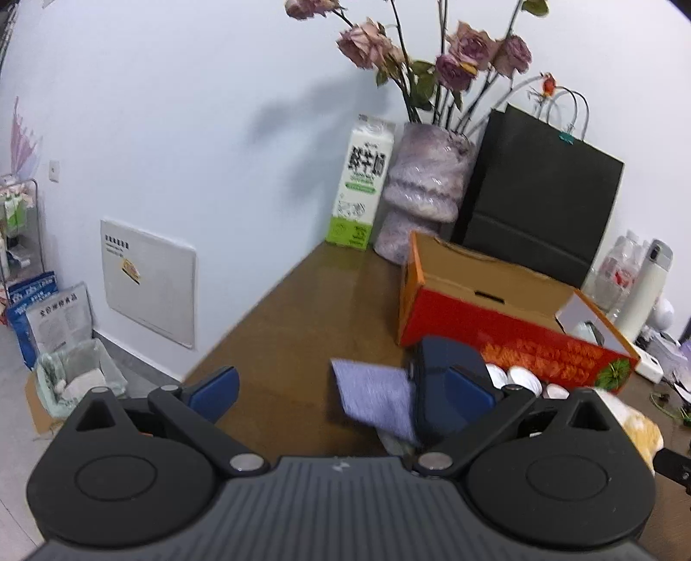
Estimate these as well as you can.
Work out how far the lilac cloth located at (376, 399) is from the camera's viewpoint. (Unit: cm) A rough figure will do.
20 cm
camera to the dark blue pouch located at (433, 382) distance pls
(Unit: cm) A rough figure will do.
22 cm
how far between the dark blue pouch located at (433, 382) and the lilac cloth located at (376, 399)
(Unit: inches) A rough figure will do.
2 in
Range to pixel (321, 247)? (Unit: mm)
537 mm
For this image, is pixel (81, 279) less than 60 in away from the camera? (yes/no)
yes
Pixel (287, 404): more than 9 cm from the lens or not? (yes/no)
yes
